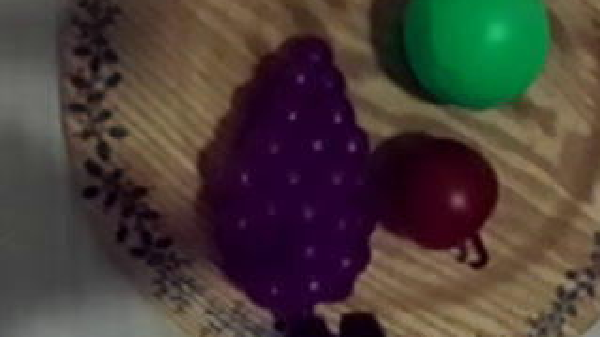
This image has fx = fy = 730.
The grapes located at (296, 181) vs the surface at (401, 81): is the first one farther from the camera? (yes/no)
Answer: No.
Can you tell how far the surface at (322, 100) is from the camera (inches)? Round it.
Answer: Roughly 12 in.
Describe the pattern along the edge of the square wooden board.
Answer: The wooden board is actually round, not square, and its edge has a dark leafy pattern.
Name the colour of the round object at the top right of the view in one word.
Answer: Green
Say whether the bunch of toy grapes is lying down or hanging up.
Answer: The bunch of toy grapes is lying down on the wooden surface.
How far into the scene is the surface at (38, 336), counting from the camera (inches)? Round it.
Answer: Roughly 13 in.
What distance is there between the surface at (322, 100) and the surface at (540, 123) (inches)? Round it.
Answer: Roughly 5 in.
